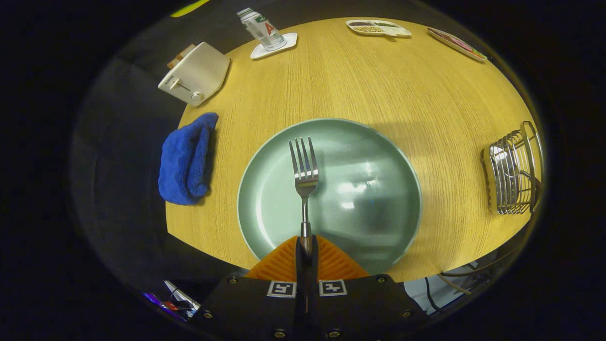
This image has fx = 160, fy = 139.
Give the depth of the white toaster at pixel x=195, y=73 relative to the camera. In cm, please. Roughly 22.0cm from the viewpoint.
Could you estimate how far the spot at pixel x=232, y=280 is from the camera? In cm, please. About 6.0cm from the camera.
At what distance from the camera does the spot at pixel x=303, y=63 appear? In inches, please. Somewhere near 10.2in.
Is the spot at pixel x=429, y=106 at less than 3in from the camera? No
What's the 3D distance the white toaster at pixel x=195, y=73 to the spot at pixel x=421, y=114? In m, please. About 0.432m, straight-line.
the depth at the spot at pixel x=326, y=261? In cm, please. Its depth is about 9.5cm.
